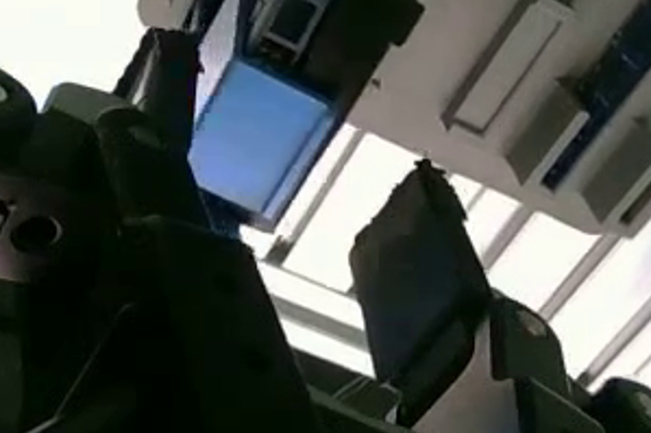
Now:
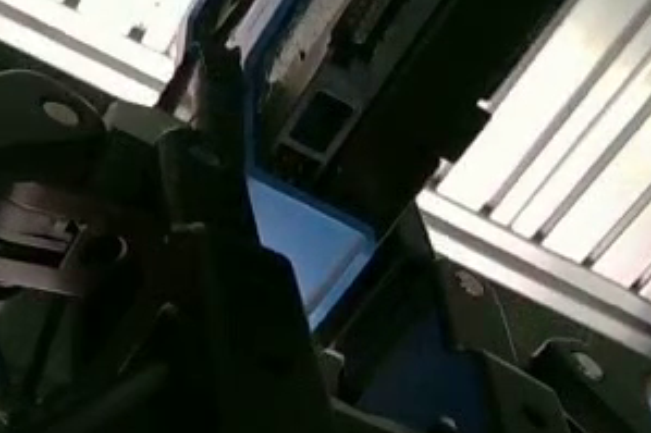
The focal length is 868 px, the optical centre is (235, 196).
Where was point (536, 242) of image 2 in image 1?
hidden
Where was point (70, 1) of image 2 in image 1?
hidden
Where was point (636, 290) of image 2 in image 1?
out of view
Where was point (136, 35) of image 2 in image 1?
hidden
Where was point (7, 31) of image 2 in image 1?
out of view
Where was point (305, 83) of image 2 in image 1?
moved
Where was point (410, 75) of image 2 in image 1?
moved
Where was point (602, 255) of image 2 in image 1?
out of view
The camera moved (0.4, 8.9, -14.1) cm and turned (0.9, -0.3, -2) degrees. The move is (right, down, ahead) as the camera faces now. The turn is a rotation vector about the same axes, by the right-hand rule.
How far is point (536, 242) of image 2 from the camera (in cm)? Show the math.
Same point in image 1: hidden, so can't triangulate
Depth ~ 54.5 cm
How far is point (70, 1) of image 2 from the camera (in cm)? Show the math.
Same point in image 1: hidden, so can't triangulate
Depth ~ 48.0 cm
